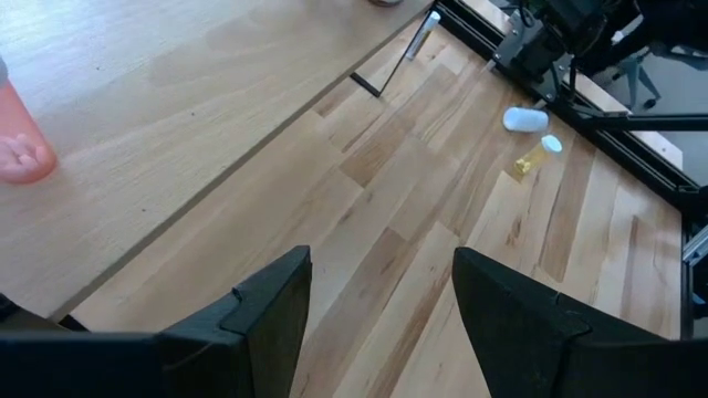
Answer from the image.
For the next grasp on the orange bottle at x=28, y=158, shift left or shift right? Left.
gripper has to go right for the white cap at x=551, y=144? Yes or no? Yes.
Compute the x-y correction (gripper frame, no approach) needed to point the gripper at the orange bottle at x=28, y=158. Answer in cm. Left: 15.1 centimetres, up: 2.1 centimetres.
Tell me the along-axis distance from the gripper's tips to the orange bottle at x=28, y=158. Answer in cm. 5.2 centimetres.
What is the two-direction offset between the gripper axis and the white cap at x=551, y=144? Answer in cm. Right: 24.5 centimetres, down: 3.3 centimetres.
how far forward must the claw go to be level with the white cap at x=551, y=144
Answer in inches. 14.6 inches.
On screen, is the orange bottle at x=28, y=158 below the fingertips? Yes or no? No.
